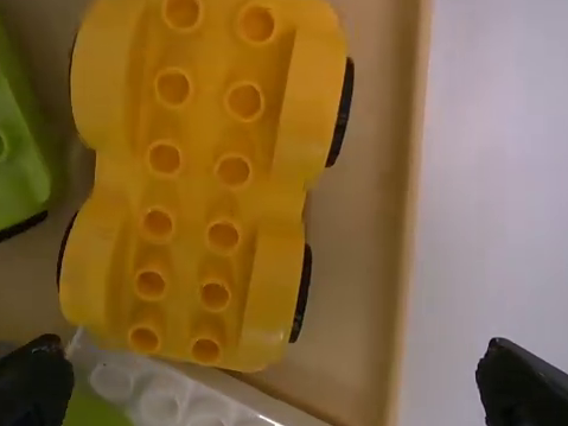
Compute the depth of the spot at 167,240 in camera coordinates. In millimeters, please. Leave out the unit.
112
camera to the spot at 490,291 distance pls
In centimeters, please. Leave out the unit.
14.2
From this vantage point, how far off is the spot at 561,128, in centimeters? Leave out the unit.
12.7
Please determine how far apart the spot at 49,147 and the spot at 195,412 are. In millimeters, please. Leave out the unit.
88
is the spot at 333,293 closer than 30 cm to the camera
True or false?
true
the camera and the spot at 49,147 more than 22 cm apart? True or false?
false
